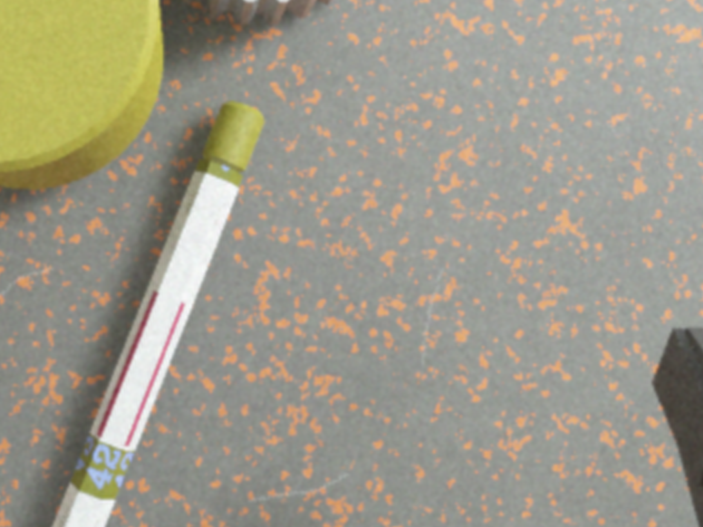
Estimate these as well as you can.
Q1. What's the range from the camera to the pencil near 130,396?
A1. Around 171mm.

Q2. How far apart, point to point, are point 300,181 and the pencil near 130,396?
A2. Around 49mm.

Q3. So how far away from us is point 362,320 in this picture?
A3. Around 186mm.

